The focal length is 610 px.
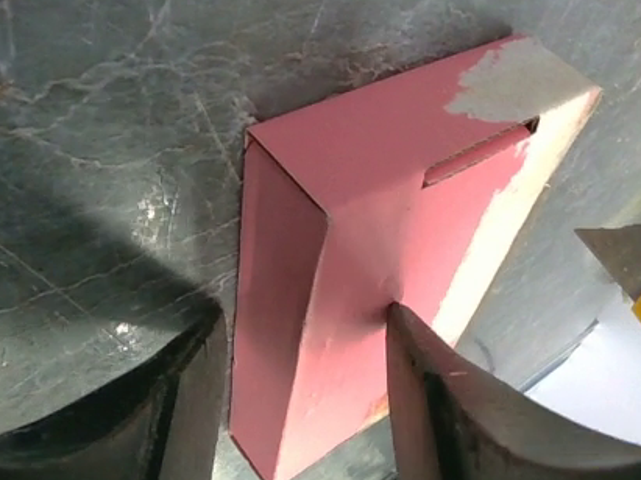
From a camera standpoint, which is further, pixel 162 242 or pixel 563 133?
pixel 563 133

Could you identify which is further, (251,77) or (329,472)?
(329,472)

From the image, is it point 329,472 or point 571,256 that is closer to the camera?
point 329,472

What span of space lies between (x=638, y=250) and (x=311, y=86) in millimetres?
86

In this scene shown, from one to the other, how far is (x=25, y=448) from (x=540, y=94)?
4.59 inches

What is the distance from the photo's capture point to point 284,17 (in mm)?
99

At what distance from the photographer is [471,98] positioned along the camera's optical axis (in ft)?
0.413

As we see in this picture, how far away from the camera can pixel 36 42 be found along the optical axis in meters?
0.075

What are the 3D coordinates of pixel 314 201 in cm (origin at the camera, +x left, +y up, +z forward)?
(0.1, 0.6, 10.1)

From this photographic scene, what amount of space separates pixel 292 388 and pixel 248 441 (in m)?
0.057

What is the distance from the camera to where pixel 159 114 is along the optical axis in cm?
9.5

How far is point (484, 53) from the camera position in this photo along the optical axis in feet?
0.456

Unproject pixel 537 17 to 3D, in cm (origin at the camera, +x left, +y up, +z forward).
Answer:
(-5.4, 5.5, 15.3)

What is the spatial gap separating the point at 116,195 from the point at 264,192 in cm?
2.7

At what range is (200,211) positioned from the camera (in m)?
0.118

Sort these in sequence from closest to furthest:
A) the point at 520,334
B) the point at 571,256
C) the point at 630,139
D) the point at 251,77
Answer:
the point at 251,77 < the point at 630,139 < the point at 571,256 < the point at 520,334

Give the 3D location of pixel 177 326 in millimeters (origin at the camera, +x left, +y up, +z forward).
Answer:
(33, -20, 140)

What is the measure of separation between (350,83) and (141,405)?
72 millimetres

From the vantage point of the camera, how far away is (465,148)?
0.116 meters

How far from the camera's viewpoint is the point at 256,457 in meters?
0.189

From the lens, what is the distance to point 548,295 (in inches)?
16.82

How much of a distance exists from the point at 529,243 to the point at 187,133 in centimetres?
23.3

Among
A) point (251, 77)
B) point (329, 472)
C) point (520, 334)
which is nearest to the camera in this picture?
point (251, 77)
